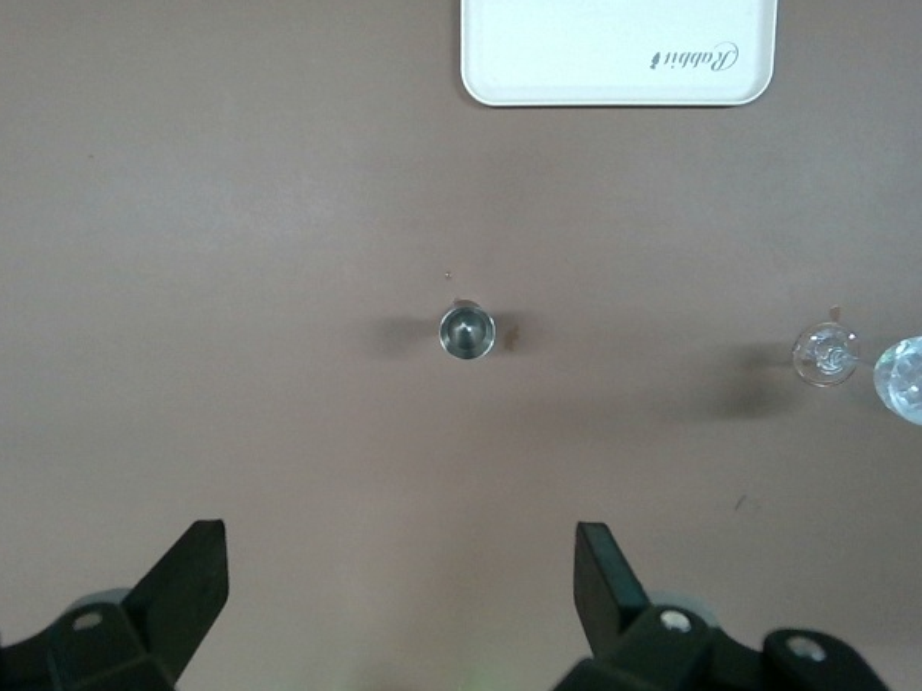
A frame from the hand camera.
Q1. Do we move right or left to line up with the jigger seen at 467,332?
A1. right

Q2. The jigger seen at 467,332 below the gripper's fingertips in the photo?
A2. no

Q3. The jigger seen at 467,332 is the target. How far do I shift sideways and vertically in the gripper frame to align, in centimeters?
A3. 3.5 right, then 3.2 up

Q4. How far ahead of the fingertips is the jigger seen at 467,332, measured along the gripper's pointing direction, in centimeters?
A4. 36.1

